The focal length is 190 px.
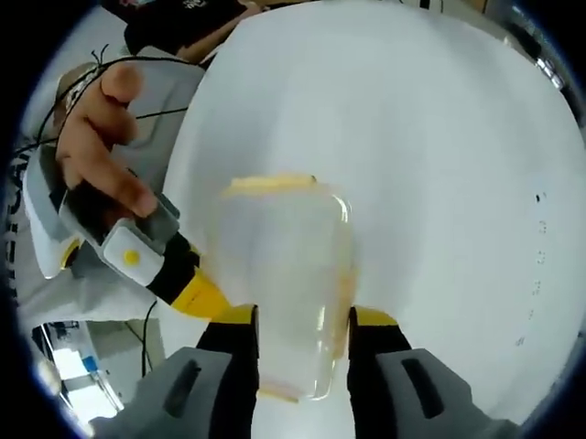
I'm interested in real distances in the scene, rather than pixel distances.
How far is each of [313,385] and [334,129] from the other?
0.305 metres

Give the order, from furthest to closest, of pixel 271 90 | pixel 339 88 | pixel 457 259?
pixel 271 90
pixel 339 88
pixel 457 259

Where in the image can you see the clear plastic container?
(286, 265)

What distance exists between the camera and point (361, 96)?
195mm

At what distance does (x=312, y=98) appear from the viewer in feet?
0.695

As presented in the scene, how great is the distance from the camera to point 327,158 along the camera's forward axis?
200 millimetres

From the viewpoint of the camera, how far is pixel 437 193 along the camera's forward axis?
16.6 cm

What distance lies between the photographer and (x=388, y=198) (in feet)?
0.591

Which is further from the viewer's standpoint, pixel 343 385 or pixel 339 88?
pixel 339 88

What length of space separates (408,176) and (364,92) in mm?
121

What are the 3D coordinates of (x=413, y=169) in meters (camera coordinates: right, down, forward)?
(0.119, -0.056, 0.175)

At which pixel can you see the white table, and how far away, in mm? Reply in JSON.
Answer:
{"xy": [439, 137], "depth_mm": 167}

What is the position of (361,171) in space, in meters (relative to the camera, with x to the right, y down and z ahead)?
(0.063, -0.053, 0.190)

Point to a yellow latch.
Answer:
(270, 186)

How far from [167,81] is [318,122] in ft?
1.122

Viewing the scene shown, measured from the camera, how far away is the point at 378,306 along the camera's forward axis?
6.82 inches

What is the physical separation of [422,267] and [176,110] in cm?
48.4

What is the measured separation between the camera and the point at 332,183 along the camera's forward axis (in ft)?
0.646

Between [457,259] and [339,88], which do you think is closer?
[457,259]

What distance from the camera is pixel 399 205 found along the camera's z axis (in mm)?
177
